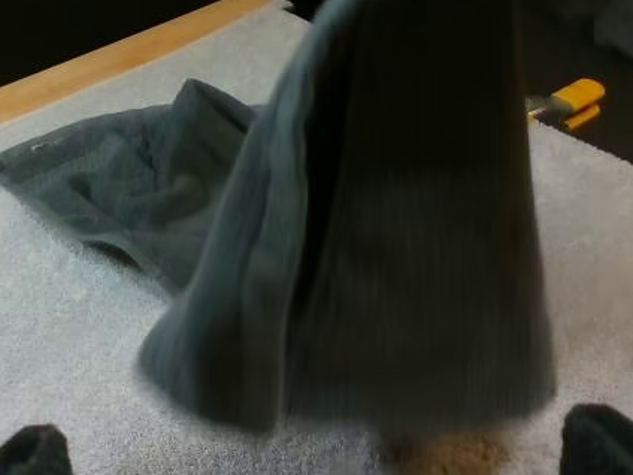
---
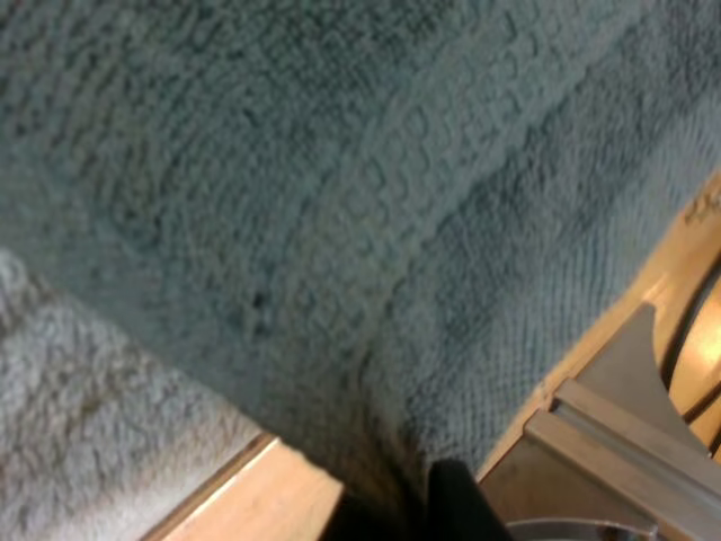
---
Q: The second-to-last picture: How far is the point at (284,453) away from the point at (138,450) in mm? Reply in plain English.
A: Approximately 79 mm.
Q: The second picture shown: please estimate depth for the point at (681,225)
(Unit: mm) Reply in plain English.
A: The point at (681,225) sits about 278 mm away.
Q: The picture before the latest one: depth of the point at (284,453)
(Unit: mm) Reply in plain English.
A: That's 491 mm.
